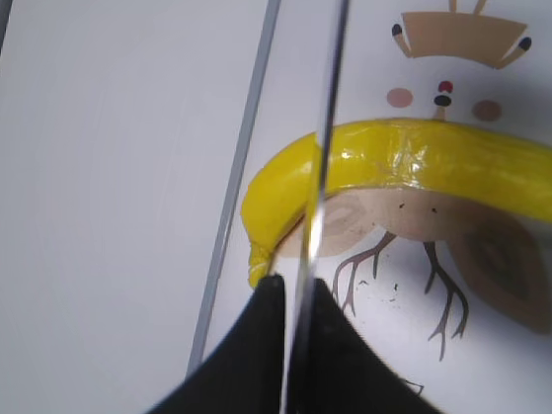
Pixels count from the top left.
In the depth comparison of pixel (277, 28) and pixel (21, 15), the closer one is pixel (277, 28).
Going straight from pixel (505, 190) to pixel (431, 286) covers 6.4 centimeters.
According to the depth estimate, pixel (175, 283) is 31.0 centimeters from the camera.
